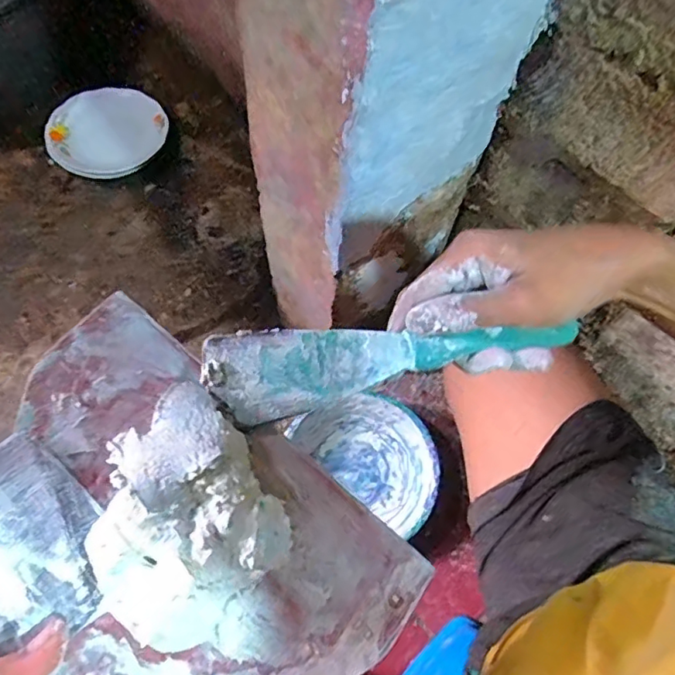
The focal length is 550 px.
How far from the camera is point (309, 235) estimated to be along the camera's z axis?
54.3cm

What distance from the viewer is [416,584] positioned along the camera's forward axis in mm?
286

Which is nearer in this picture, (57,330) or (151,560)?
(151,560)

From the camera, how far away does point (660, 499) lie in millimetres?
479

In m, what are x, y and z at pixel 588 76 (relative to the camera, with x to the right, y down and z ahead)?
(0.190, -0.197, 0.418)

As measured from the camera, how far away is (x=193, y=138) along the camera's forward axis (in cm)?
103.6

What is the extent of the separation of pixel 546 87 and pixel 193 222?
27.29 inches

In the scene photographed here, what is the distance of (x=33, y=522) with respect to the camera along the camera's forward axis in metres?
0.224

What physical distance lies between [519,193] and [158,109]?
0.769 m

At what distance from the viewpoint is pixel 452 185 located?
21.93 inches

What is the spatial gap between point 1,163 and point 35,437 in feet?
3.268

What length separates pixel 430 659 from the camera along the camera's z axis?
0.657 meters

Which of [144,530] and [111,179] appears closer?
[144,530]

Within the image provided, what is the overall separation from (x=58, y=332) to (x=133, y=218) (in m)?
0.259

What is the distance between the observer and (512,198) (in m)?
0.567

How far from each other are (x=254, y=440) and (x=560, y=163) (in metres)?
0.382

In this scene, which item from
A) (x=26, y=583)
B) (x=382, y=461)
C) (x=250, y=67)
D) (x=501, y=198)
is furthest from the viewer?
(x=382, y=461)

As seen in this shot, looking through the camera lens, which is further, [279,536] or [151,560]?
[279,536]

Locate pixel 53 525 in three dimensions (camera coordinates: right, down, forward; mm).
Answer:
(-117, 77, 227)

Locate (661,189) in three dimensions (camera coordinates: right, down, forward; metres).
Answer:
(0.252, -0.115, 0.430)

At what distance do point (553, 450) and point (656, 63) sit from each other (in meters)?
0.316

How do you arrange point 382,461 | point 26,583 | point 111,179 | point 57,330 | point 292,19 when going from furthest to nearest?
1. point 111,179
2. point 57,330
3. point 382,461
4. point 292,19
5. point 26,583

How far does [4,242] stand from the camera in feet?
3.122
